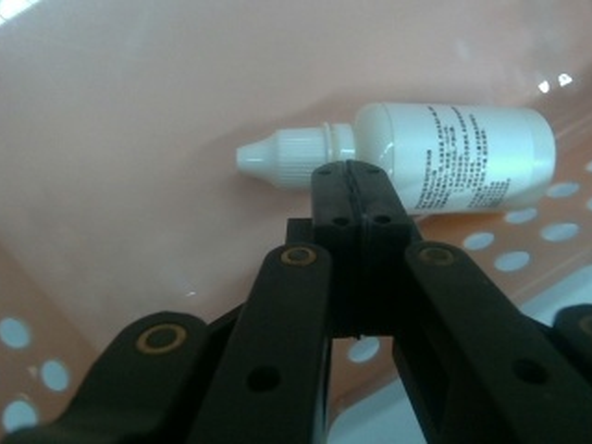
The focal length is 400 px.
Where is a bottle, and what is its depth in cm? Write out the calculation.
Pixel: (463, 156)
Opposite edges: (237, 159), (554, 159)
Apparent size = 554 - 237 = 317 px
Physical size: about 8.4 cm
Depth = focal length * physical size / apparent size = 400 * 8.4 / 317 = 10.6 cm
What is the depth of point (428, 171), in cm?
10.1
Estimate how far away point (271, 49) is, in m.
0.12
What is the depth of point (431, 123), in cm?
10.2
